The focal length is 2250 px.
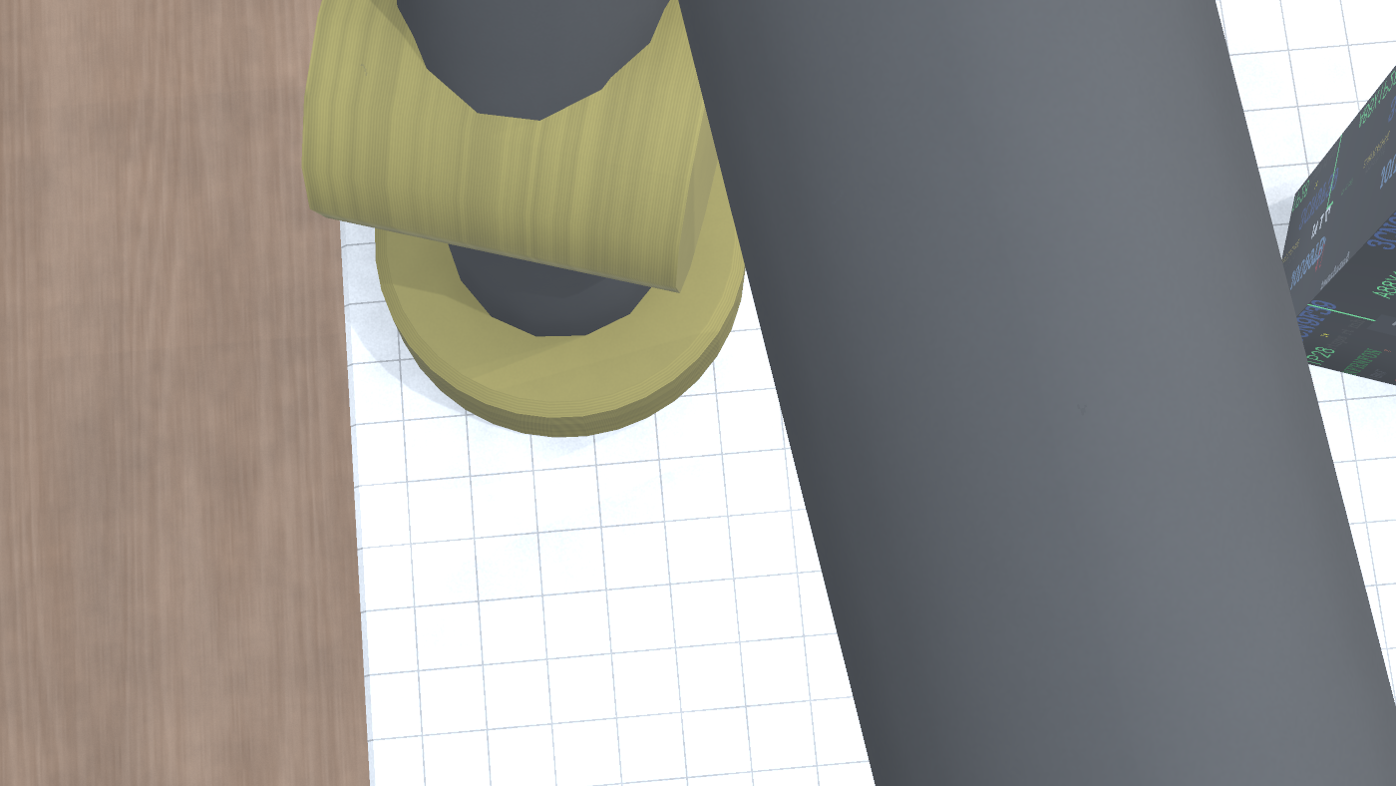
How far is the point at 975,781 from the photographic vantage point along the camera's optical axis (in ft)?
0.891

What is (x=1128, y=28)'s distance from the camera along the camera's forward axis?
0.269m

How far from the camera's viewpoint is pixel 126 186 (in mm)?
1674

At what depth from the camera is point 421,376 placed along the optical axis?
720 millimetres

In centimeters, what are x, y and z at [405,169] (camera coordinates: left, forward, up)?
(7.1, 55.0, 5.5)

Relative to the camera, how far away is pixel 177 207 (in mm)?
1670

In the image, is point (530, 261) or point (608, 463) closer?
point (530, 261)

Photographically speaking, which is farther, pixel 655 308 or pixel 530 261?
pixel 655 308

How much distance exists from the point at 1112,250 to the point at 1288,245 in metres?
0.480

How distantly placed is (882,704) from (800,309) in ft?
0.167

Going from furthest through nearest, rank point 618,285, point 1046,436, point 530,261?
point 618,285, point 530,261, point 1046,436

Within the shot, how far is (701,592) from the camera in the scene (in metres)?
0.703

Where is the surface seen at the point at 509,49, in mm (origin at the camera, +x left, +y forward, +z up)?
(43, 518, 79)

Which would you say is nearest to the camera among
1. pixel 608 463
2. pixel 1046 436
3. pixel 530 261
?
pixel 1046 436

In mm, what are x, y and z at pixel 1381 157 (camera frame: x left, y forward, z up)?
(-187, 617, 65)

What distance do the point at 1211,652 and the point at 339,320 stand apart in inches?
56.11

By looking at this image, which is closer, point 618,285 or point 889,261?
point 889,261

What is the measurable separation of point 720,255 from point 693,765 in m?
0.157

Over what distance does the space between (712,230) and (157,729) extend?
100.2 centimetres

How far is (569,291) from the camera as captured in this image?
0.642m

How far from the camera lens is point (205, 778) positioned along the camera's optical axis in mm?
1568

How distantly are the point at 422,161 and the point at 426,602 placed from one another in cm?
19.8

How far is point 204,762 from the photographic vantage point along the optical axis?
157.1 cm
